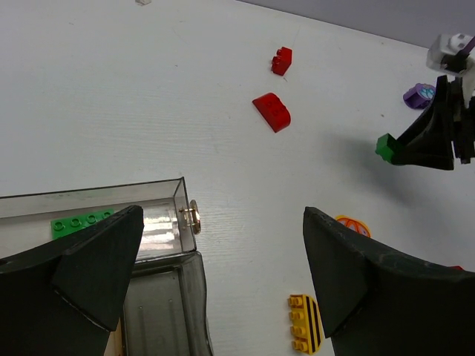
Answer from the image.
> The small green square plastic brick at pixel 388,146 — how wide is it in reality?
I'd put it at 3.1 cm.
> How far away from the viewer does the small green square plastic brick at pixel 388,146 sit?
Depth: 43.9 cm.
